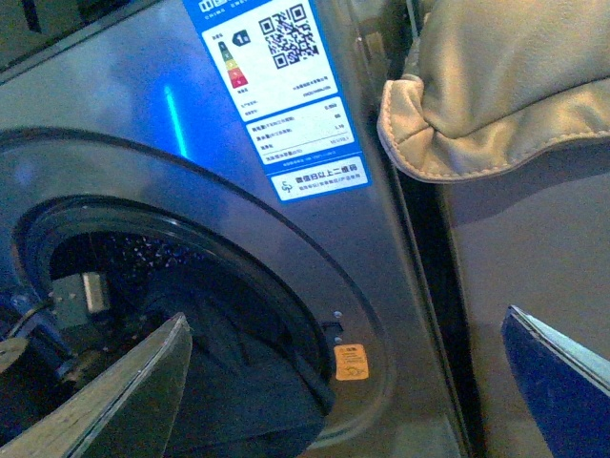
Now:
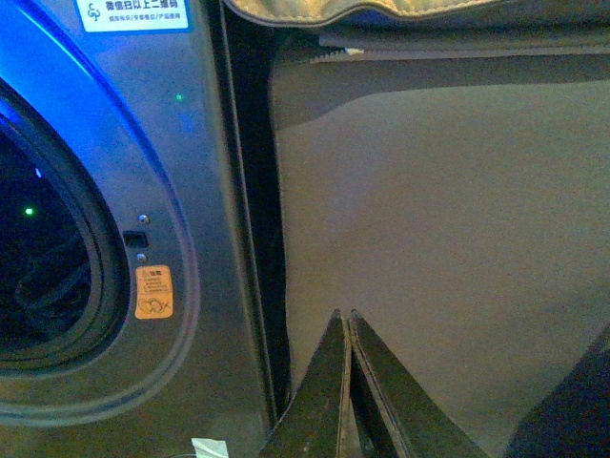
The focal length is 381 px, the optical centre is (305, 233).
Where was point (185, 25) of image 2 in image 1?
[365, 181]
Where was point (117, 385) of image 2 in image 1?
[325, 425]
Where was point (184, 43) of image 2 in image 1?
[365, 193]
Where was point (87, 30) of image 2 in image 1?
[282, 199]
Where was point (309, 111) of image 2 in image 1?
[481, 209]
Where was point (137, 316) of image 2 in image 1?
[338, 378]
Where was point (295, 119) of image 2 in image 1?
[467, 217]
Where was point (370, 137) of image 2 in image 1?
[550, 221]
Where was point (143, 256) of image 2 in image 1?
[339, 338]
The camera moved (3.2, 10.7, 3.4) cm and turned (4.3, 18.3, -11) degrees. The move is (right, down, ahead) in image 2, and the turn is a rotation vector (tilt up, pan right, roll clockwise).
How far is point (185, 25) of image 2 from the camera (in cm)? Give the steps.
Match in image 1: (365, 181)
Lens distortion: small
Without the rotation = (365, 181) rotated by (-4.3, -18.3, 11) degrees = (249, 211)
Parallax in y = 211 - 25 = 186 px
Pixels from centre = 211 - 233 = -22 px
Depth = (focal length * move down - pixels from centre * move ahead) / parallax = (381 * 10.7 - (-22) * 3.4) / 186 = (4076.7 - (-74.8)) / 186 = 4151.5 / 186 = 22.3 cm
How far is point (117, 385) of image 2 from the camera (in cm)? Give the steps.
Match in image 1: (325, 425)
Lens distortion: small
Without the rotation = (325, 425) rotated by (-4.3, -18.3, 11) degrees = (155, 462)
Parallax in y = 462 - 385 = 77 px
Pixels from centre = 462 - 233 = 229 px
Depth = (focal length * move down - pixels from centre * move ahead) / parallax = (381 * 10.7 - 229 * 3.4) / 77 = (4076.7 - 778.6) / 77 = 3298.1 / 77 = 42.8 cm
